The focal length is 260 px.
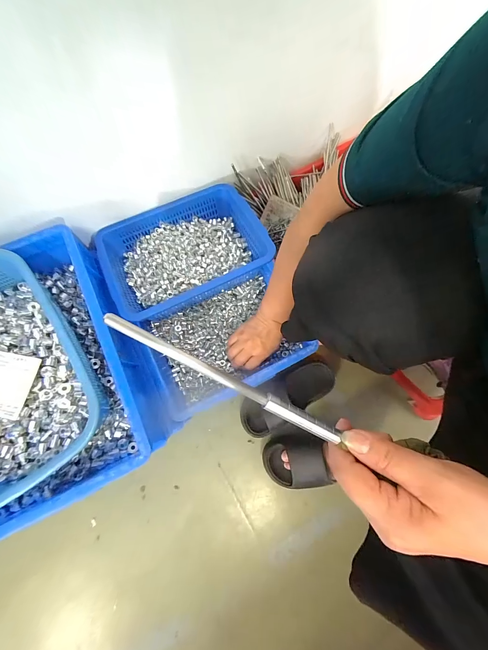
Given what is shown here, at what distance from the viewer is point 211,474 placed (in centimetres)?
64.3

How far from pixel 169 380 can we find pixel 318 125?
0.679 metres

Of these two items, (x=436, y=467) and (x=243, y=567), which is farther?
(x=243, y=567)

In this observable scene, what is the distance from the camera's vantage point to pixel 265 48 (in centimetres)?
38.7

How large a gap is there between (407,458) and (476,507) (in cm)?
3.9

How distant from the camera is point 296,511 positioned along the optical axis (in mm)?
609

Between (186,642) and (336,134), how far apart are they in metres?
1.233

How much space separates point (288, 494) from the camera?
61.9 centimetres

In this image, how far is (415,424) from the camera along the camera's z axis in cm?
74.3

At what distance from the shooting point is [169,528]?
625mm

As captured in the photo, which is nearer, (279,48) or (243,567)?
(279,48)

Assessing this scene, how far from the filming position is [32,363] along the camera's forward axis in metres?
0.401

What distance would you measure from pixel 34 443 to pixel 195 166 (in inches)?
23.04

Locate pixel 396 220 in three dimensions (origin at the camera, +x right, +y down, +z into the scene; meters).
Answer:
(0.150, -0.103, 0.257)

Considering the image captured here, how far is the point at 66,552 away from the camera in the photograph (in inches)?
24.36

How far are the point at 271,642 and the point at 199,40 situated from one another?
1.061 m

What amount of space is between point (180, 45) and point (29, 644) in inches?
45.67

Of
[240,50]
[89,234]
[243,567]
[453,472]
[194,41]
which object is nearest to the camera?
[453,472]

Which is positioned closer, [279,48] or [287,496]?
[279,48]

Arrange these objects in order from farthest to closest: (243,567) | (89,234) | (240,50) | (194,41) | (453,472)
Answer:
(243,567) → (89,234) → (240,50) → (194,41) → (453,472)

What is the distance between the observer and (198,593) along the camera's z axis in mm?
593

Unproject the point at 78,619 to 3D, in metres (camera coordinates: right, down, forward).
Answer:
(-0.368, 0.654, 0.579)

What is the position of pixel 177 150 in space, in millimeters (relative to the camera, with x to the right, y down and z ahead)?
(-127, -333, 497)
